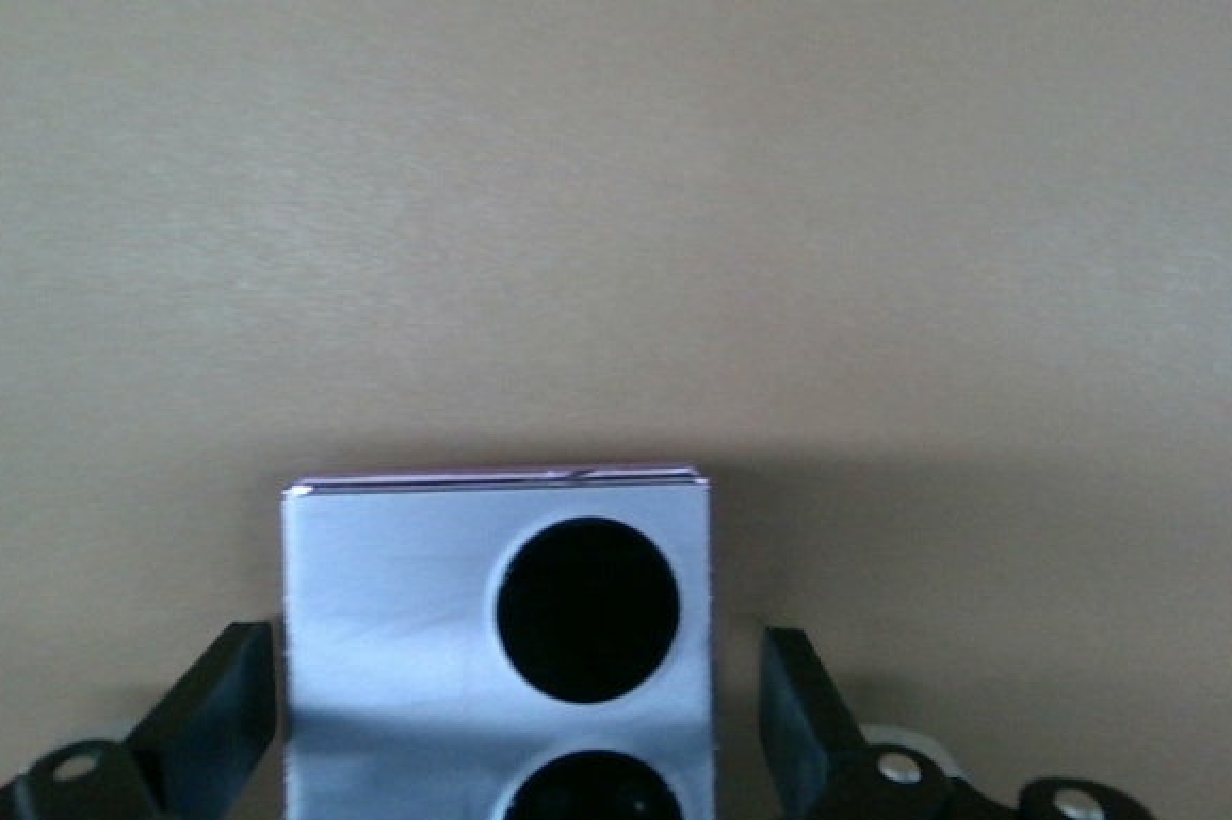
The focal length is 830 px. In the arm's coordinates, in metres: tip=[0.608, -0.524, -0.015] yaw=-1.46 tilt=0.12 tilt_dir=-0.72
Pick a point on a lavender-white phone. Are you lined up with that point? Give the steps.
Lavender-white phone: pixel (493, 654)
Spot straight below the gripper: (519, 645)
Error right in the image ≈ -0.005 m
Error up in the image ≈ 0.012 m
Image right, in the arm's axes = (cos(yaw), sin(yaw)) = (cos(-1.46), sin(-1.46)) = (0.111, -0.994)
Image up, in the arm's axes = (-sin(yaw), cos(yaw)) = (0.994, 0.111)
Move = error right × image right + error up × image up = -0.005 × (0.111, -0.994) + 0.012 × (0.994, 0.111) = (0.011, 0.006) m
New position = tip + move = (0.608, -0.524) + (0.011, 0.006) = (0.619, -0.518) m
Length of the move = √(0.011² + 0.006²) = 0.013 m
Lined up (within 0.02 m)? 0.013 < 0.02, so yes
